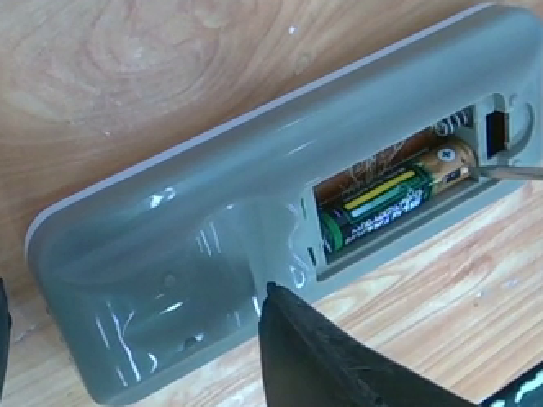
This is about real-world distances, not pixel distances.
Straight-line distance, pixel <228, 188> to pixel <535, 228>: 12.8 cm.
From the viewpoint of this photo, pixel <35, 46> is 13.1 cm away.
By my estimate, pixel <381, 252> is 17.5 cm from the camera.
By my estimate, pixel <228, 188> is 14.5 cm from the camera.
Pixel <74, 278> sits 13.3 cm from the camera.
Of pixel <59, 30> and pixel <507, 69>, the one sitting further away is pixel <507, 69>.
